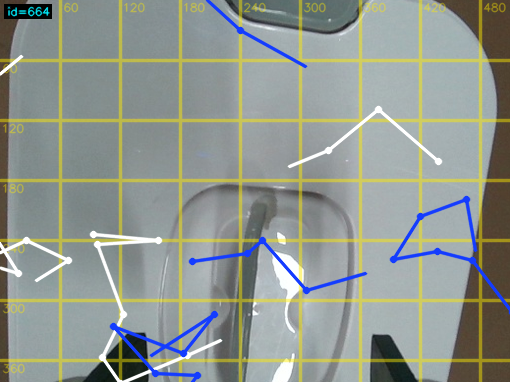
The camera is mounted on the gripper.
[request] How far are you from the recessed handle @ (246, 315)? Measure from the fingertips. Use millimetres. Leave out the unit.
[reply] 29
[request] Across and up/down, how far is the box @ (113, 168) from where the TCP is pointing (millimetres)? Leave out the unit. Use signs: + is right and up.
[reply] [-67, 81]
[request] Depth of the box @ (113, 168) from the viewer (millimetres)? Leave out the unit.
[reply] 173
